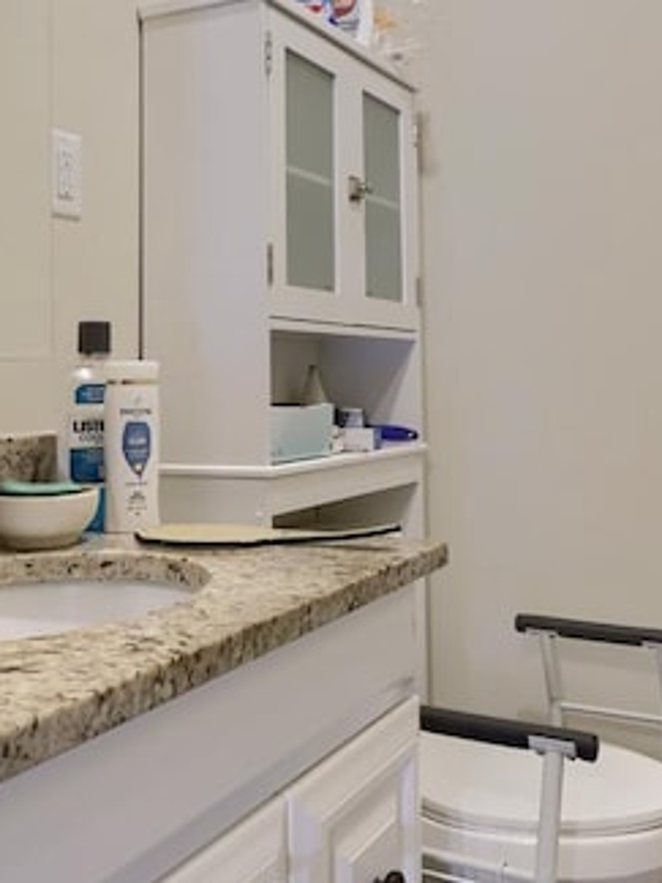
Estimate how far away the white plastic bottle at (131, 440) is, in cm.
137.2
